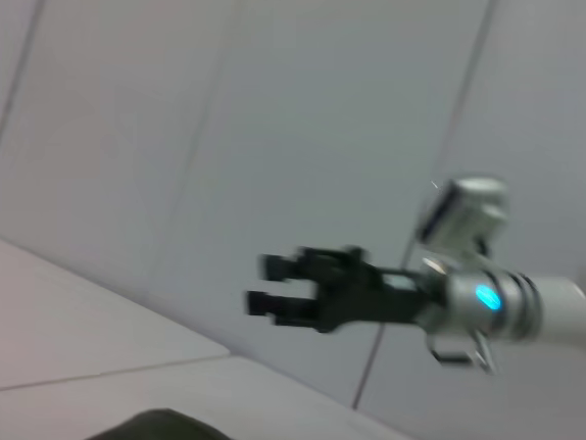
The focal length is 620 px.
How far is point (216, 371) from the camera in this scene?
2.494ft

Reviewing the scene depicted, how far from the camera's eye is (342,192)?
0.843 metres

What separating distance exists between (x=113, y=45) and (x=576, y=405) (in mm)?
828

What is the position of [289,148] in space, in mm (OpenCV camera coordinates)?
(-5, -101, 876)

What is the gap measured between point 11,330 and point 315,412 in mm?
353

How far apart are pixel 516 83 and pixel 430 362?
0.362 m

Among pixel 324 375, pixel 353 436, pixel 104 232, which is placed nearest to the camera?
pixel 353 436

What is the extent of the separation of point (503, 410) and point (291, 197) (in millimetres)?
383

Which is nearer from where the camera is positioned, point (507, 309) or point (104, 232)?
point (507, 309)

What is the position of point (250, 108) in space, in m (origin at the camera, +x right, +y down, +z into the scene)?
(-0.061, -0.161, 0.902)

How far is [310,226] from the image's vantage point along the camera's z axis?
2.808 feet

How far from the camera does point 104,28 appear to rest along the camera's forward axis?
3.290 ft

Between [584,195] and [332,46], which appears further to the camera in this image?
[332,46]

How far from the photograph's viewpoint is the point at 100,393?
1.868 feet

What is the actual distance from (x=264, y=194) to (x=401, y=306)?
1.408ft

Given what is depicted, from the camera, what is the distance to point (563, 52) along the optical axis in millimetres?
758

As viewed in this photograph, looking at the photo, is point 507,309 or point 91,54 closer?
point 507,309

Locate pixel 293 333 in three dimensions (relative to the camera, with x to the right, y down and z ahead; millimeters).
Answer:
(1, 156, 853)

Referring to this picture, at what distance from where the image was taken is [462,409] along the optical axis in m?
0.764

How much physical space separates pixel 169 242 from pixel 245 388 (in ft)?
0.954

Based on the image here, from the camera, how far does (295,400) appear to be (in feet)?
2.498

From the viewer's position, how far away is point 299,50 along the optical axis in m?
0.881

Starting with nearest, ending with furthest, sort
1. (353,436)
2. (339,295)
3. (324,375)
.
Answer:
(339,295), (353,436), (324,375)
